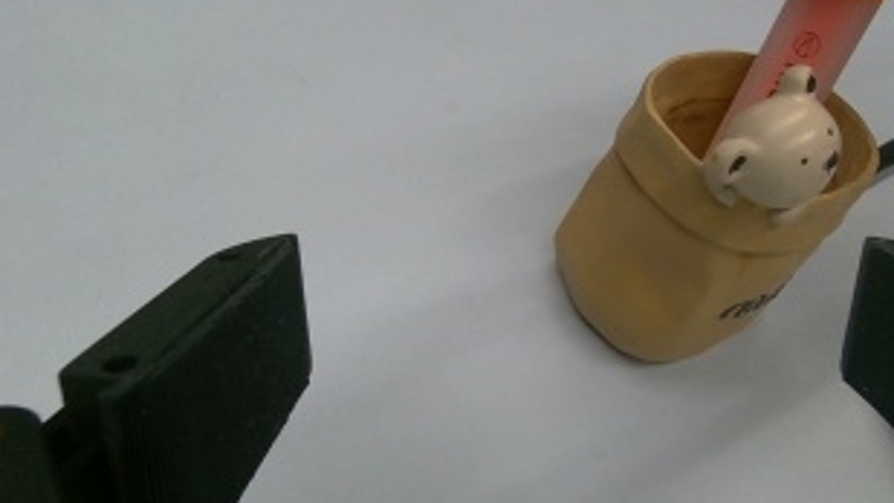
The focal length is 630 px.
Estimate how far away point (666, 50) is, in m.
0.347
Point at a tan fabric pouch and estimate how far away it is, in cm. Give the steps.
Location: (678, 264)
Edges: (617, 136), (790, 271)
Apparent size = √((790 − 617)² + (271 − 136)²) = 219 px
Actual size ≈ 6.6 cm
Depth = focal length × actual size / apparent size = 630 × 6.6 / 219 = 19.0 cm
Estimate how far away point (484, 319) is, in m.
0.213
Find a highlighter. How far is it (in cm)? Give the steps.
Location: (831, 7)
Edges: (771, 34), (836, 72)
Apparent size = √((836 − 771)² + (72 − 34)²) = 75 px
Actual size ≈ 2.2 cm
Depth = focal length × actual size / apparent size = 630 × 2.2 / 75 = 18.5 cm
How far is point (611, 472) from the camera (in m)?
0.188
